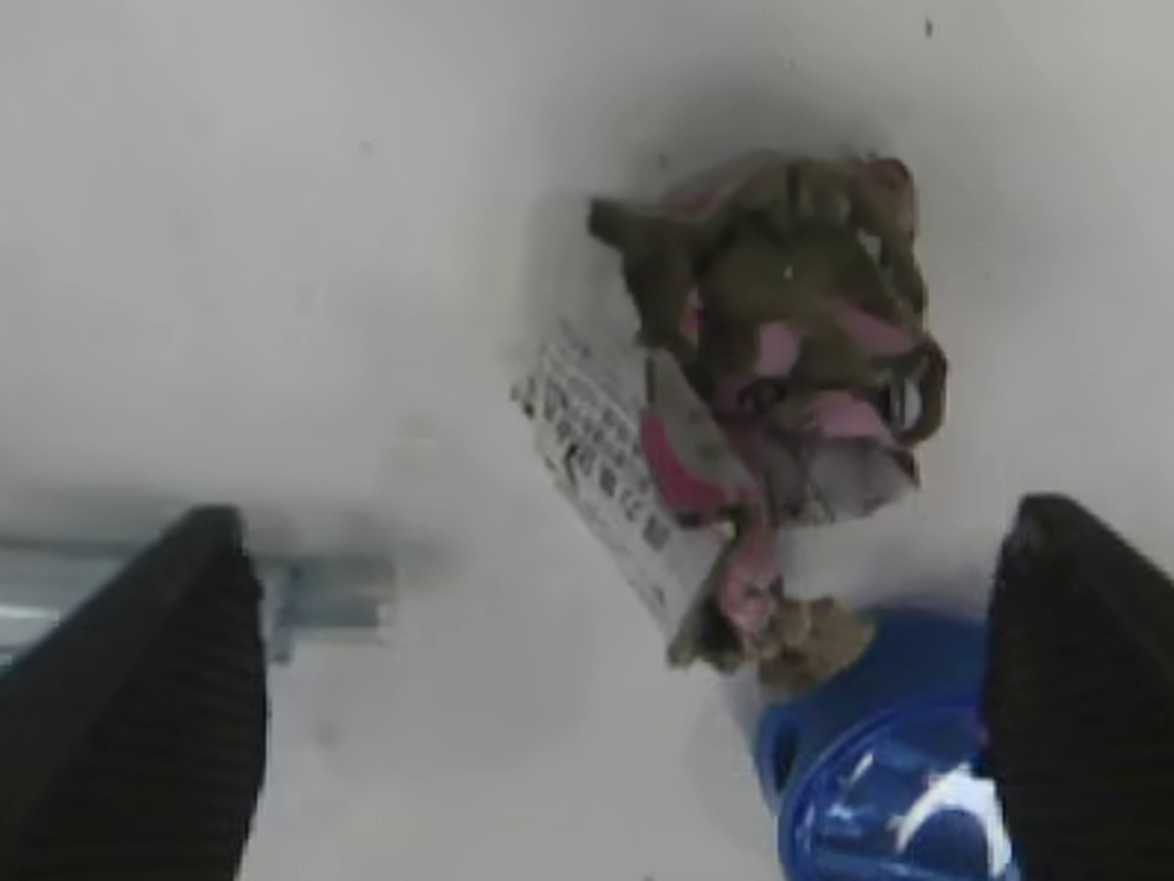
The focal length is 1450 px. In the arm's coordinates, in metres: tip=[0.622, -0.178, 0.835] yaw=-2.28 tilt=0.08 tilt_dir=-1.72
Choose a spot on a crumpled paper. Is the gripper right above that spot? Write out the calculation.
Crumpled paper: at (779, 373)
Going straight down, the gripper lands at: (599, 413)
Error right in the image: about 0.018 m
Error up in the image: about 0.004 m
Image right, in the arm's axes = (cos(yaw), sin(yaw)) = (cos(-2.28), sin(-2.28)) = (-0.651, -0.759)
Image up, in the arm's axes = (-sin(yaw), cos(yaw)) = (0.759, -0.651)
Move = error right * image right + error up * image up = 0.018 * (-0.651, -0.759) + 0.004 * (0.759, -0.651) = (-0.009, -0.016) m
Goal = tip + move = (0.622, -0.178) + (-0.009, -0.016) = (0.613, -0.194) m
Distance to move = sqrt((-0.009)^2 + (-0.016)^2) = 0.018 m
Lined up (within 0.02 m)? 0.018 < 0.02, so yes
